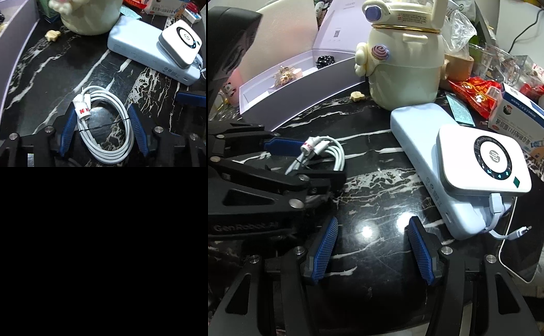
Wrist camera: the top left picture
Looking at the table @ (x=54, y=66) and the open lilac box @ (x=2, y=49), what sits nearer the lens is the open lilac box.
From where the picture was taken, the surface at (x=32, y=35) is about 7.0 inches away.
From the lens, the small cream charm @ (x=52, y=35) is about 6.6 inches away.
The range from the camera to the pale blue power bank @ (x=144, y=49) is 6.0 inches.
Between the surface at (x=93, y=103) and the surface at (x=46, y=40), the object deeper in the scene is the surface at (x=46, y=40).
From where the picture was taken, the surface at (x=167, y=35) is about 5.4 inches away.
The nearer to the camera, of the surface at (x=47, y=4) and the surface at (x=201, y=14), is the surface at (x=47, y=4).
